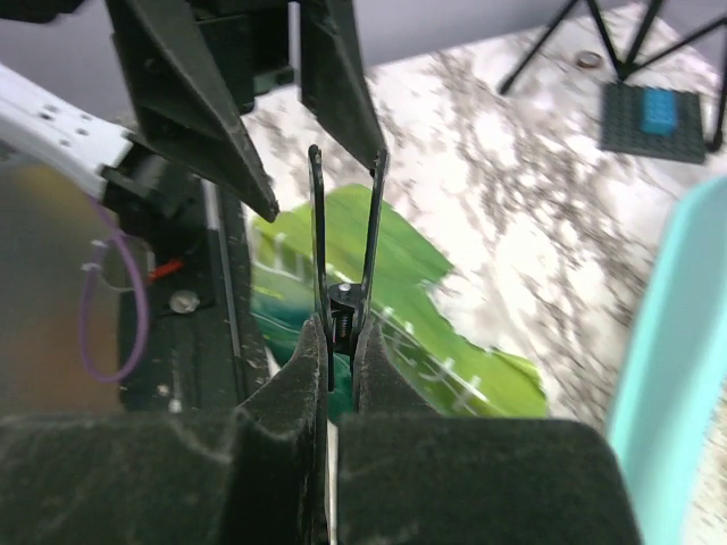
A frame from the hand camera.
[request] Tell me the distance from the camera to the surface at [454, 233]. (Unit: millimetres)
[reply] About 533 millimetres.
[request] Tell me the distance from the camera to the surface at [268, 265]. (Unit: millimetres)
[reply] About 321 millimetres.
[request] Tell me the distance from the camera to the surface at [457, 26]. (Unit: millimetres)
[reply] About 715 millimetres.
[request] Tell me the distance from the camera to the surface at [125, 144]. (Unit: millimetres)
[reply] About 424 millimetres.
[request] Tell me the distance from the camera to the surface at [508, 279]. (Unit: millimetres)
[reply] About 496 millimetres.
